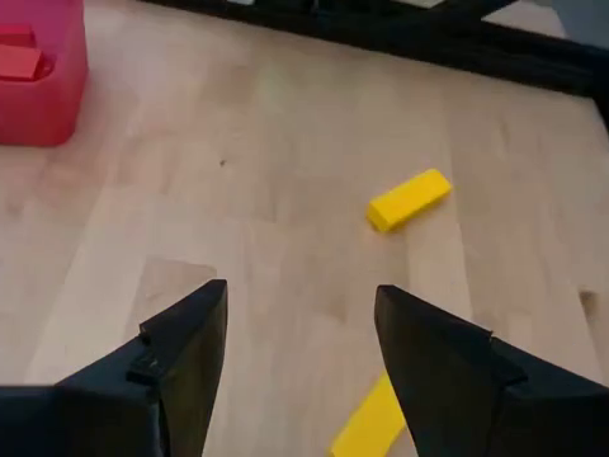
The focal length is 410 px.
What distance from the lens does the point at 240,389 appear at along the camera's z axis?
0.24 meters

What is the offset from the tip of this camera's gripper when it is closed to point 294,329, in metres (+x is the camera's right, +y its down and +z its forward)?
(-0.008, 0.046, 0.159)

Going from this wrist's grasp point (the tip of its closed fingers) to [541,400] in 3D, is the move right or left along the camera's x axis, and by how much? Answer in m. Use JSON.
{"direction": "right", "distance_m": 0.028}

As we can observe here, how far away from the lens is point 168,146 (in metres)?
0.32

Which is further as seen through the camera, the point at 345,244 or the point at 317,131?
the point at 317,131

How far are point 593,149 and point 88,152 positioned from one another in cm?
47.0

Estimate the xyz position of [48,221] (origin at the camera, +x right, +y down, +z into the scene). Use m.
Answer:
(-0.177, -0.005, 0.270)

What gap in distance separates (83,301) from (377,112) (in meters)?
0.30

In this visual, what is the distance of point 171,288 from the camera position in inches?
10.41

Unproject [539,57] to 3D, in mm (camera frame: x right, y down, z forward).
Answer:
(255, -186, 467)

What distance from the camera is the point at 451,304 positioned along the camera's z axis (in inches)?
11.98

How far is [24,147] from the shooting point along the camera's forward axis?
0.966 ft

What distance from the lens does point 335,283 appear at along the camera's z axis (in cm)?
29.3

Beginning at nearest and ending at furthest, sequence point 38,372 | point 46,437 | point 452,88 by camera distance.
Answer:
point 46,437 → point 38,372 → point 452,88

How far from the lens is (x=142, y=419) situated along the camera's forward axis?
4.3 cm

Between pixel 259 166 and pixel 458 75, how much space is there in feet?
0.84

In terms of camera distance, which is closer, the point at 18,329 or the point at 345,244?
the point at 18,329

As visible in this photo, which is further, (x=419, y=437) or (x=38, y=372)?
(x=38, y=372)

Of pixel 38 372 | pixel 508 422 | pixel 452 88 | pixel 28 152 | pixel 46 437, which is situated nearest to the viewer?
pixel 46 437

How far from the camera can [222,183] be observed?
0.32 metres

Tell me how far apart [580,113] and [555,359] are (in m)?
0.29

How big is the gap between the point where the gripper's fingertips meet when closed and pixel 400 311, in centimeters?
2.8

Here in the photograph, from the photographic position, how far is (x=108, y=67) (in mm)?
354

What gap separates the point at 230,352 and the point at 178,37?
0.39m

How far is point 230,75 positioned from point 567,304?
33.9 cm

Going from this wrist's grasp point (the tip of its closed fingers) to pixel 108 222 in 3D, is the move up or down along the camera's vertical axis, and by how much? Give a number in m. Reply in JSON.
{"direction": "up", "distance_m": 0.024}

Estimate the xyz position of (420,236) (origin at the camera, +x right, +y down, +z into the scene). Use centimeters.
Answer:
(9.0, 0.7, 32.9)
